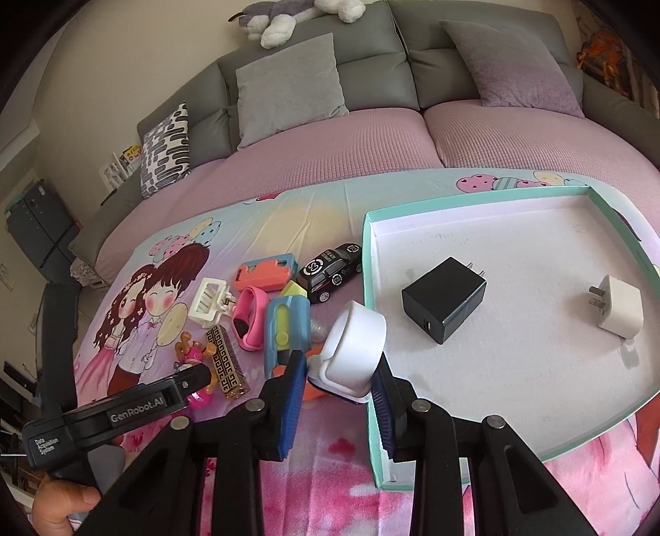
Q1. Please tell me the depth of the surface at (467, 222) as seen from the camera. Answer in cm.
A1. roughly 22.8 cm

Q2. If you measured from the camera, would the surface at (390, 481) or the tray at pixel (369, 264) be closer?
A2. the surface at (390, 481)

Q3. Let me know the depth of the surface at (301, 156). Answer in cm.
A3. roughly 49.7 cm

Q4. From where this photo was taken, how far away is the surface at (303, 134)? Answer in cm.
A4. roughly 60.4 cm

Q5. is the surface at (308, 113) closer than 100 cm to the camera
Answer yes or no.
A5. yes

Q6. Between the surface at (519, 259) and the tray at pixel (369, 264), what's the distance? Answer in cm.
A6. roughly 13.9 cm

